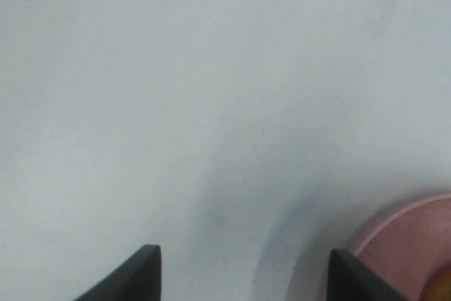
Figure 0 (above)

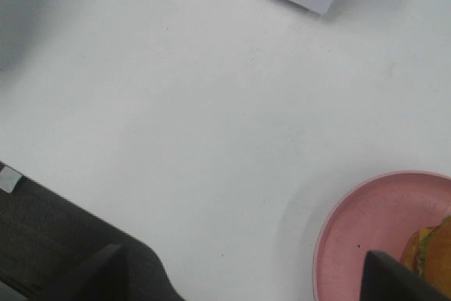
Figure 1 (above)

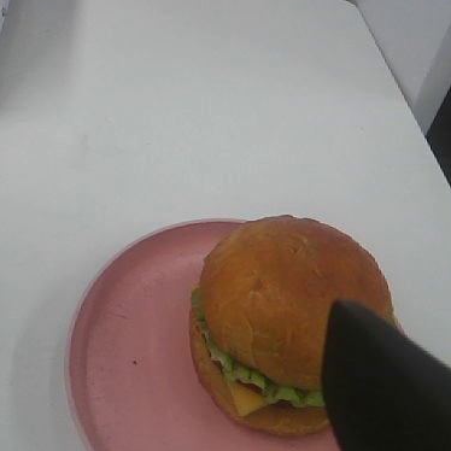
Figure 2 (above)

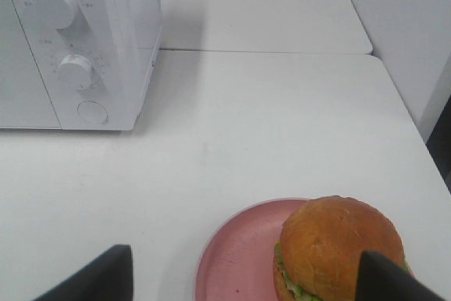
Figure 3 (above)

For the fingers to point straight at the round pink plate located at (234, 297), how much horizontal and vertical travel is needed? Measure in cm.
left by 1.1 centimeters, down by 16.9 centimeters
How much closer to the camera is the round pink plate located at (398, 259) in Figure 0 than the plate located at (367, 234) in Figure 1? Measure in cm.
10.9 centimeters
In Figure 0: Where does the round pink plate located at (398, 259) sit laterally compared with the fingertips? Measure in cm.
right by 10.1 centimeters
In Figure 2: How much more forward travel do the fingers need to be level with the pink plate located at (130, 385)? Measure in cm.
approximately 19.6 centimeters
